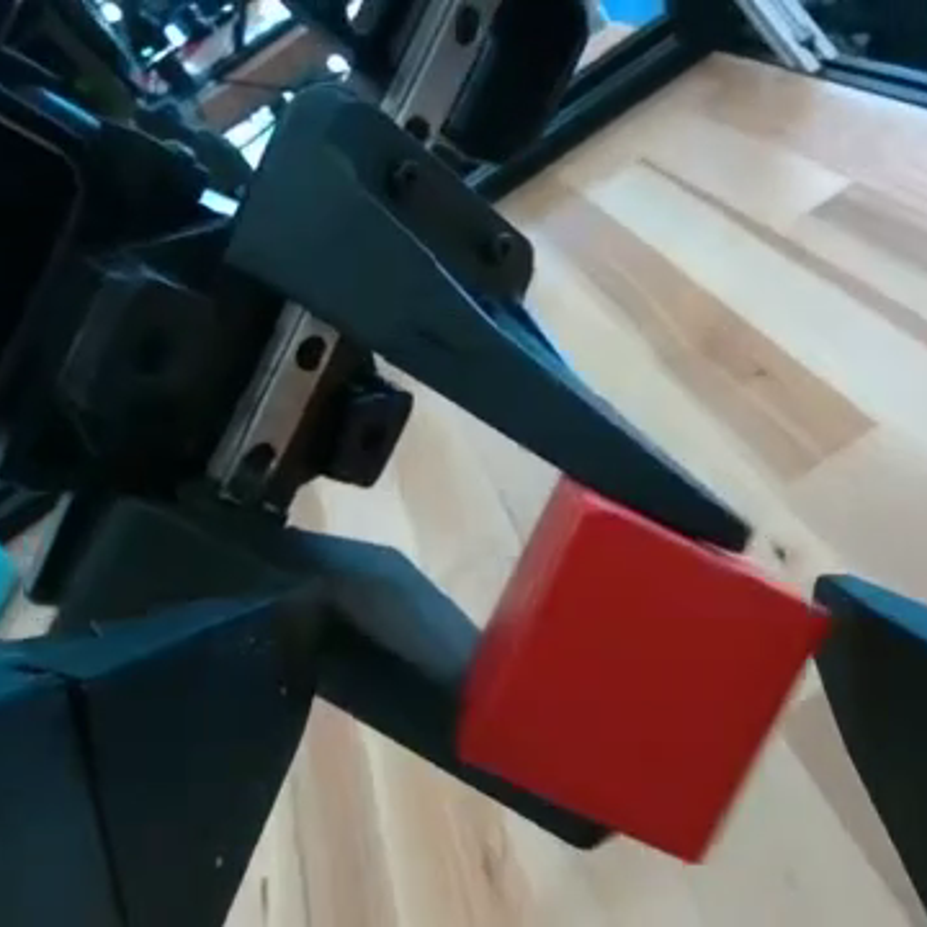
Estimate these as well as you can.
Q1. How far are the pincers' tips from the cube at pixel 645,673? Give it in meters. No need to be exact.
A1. 0.02

